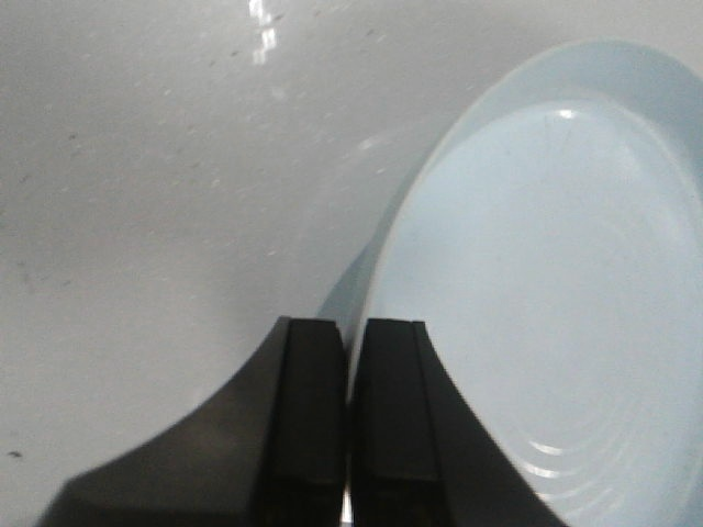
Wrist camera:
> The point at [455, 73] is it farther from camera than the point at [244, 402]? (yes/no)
Yes
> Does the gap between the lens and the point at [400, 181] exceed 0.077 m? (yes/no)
Yes
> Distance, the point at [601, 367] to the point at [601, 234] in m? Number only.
0.043
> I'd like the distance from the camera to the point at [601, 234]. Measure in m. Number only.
0.174
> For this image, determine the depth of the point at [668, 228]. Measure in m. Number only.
0.186
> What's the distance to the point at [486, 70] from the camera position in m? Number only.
0.195
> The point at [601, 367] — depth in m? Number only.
0.177
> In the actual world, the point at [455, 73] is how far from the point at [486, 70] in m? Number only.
0.012
